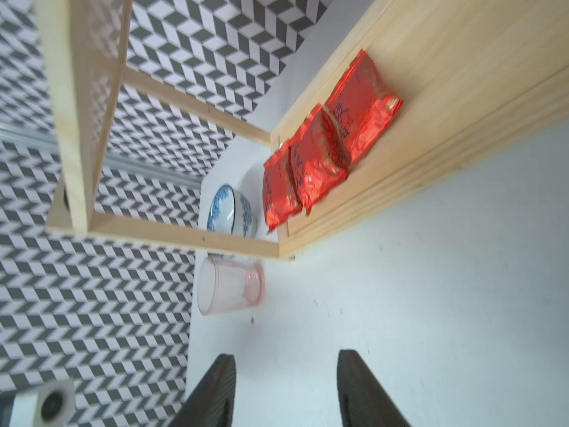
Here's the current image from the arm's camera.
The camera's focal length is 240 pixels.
With respect to the red pouch near (x=363, y=105), the fingertips show up on the left side of the frame.
In the image, the sideways direction away from the red tea bag near (x=280, y=199) for the gripper is left.
the on-screen vertical direction for getting the red pouch near (x=363, y=105) to the red tea bag near (x=280, y=199) is down
